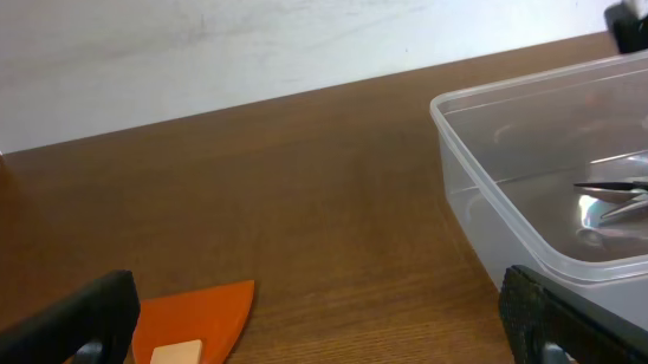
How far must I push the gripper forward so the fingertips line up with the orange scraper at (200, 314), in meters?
0.13 m ahead.
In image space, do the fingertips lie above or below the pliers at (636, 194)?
In the picture, the fingertips are below the pliers at (636, 194).
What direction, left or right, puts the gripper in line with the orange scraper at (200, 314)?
The answer is left.
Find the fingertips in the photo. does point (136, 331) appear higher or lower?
In the photo, point (136, 331) appears lower than the fingertips.
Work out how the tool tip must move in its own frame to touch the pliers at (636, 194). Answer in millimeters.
It's 257 mm to the right, 95 mm down and 193 mm forward in the gripper's frame.
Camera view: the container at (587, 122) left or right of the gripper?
Right!
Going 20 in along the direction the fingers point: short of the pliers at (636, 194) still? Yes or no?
No
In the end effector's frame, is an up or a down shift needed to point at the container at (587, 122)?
Shift down.
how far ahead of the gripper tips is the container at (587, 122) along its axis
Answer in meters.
Roughly 0.24 m ahead of the tips.
